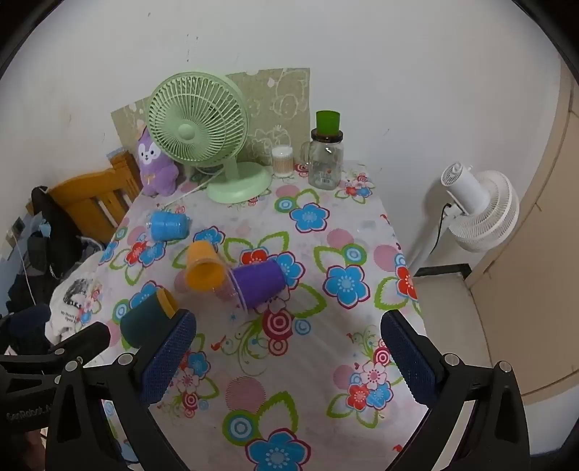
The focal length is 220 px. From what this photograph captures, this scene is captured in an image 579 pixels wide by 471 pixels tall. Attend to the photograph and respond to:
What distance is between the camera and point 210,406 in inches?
9.61

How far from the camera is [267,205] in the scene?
504mm

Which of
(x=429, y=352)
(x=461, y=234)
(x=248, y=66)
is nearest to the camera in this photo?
(x=429, y=352)

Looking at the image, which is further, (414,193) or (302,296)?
(414,193)

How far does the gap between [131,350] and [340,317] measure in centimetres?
36.8

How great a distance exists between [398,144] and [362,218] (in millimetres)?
314

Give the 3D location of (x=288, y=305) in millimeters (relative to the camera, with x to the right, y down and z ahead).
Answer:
(1, 91, 345)

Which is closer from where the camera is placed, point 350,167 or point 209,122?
point 209,122

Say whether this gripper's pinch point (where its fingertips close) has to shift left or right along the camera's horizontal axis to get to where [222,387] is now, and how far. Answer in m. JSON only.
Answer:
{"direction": "left", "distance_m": 0.095}

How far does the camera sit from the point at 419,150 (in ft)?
1.853

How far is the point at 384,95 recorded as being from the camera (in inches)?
17.59

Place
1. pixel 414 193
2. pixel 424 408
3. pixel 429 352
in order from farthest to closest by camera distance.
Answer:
pixel 414 193
pixel 424 408
pixel 429 352

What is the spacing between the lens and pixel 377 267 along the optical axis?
1.245ft

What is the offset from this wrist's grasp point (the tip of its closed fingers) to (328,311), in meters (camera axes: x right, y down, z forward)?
(0.062, 0.063, 0.205)

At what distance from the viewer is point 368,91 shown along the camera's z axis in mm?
444

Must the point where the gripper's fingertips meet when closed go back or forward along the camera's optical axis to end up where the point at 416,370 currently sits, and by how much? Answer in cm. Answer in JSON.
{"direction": "back", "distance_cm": 6.1}

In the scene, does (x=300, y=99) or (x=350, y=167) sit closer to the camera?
(x=300, y=99)

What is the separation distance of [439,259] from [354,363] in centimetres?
110.3

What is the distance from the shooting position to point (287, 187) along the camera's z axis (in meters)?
0.544

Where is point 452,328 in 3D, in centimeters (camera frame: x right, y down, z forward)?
(92.0, 44.8, 93.8)

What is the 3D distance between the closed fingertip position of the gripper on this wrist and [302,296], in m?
0.230

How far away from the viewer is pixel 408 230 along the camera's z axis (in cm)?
83.6

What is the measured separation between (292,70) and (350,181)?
32.7 cm

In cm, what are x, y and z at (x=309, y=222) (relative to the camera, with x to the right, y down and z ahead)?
(4.4, -5.3, 46.1)

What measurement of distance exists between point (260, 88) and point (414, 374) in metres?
0.601

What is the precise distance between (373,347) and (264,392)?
0.171 m

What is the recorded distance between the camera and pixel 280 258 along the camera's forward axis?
405 millimetres
